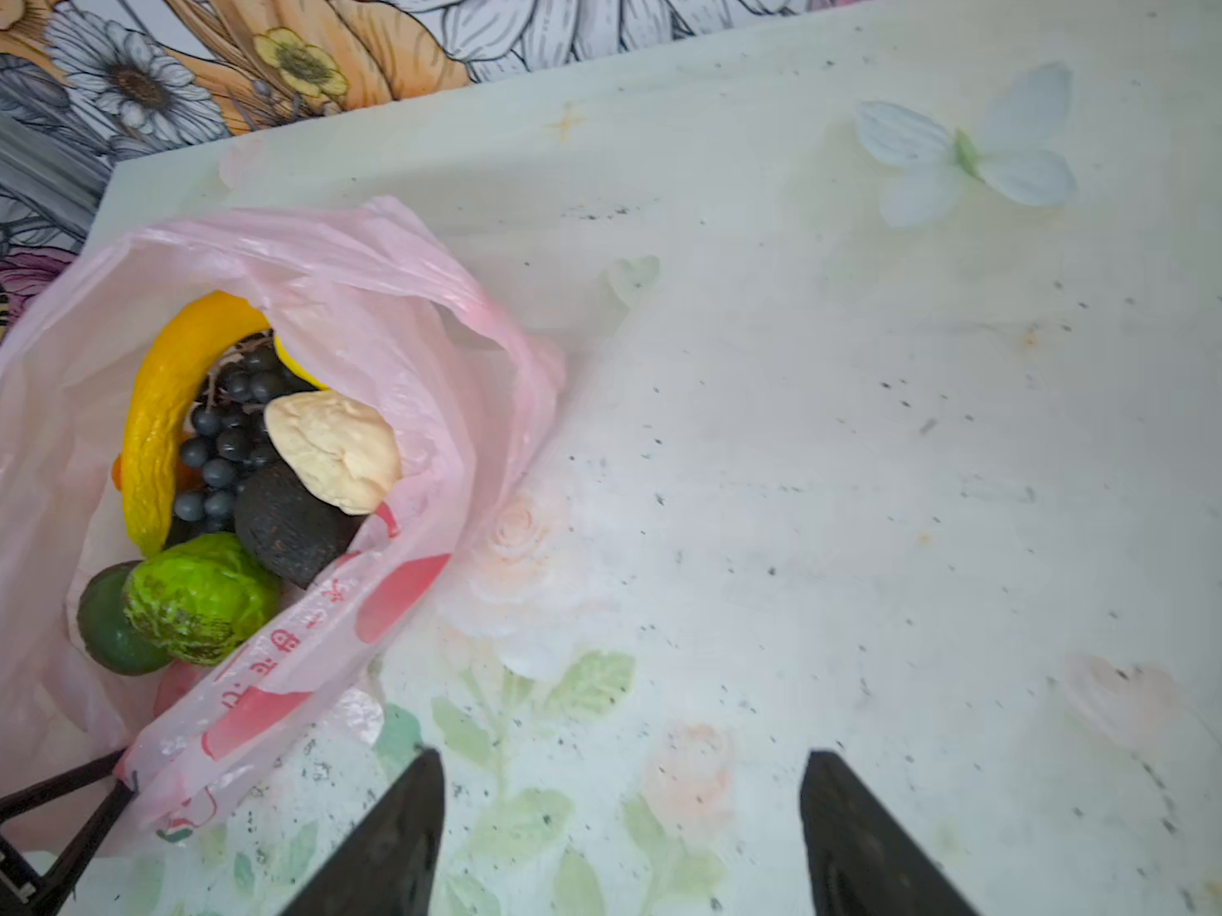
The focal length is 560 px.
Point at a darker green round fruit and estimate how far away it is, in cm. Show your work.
Location: (102, 627)
Opposite edges: (102, 570), (134, 675)
Size in pixels = sqrt((134 - 102)^2 + (675 - 570)^2) = 110 px
Physical size: about 6.2 cm
Distance from the camera = focal length * physical size / size in pixels = 560 * 6.2 / 110 = 31.6 cm
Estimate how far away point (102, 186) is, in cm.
59.6
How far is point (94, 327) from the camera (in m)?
0.291
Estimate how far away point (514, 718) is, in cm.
29.1
